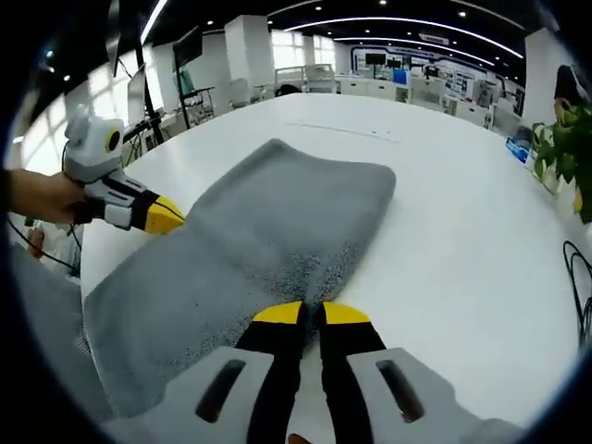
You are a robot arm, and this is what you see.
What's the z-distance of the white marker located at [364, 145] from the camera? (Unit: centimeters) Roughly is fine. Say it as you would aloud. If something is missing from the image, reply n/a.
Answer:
n/a
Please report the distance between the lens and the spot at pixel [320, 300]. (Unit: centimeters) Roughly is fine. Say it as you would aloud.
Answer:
twelve centimetres
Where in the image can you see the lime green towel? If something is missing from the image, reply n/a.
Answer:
n/a
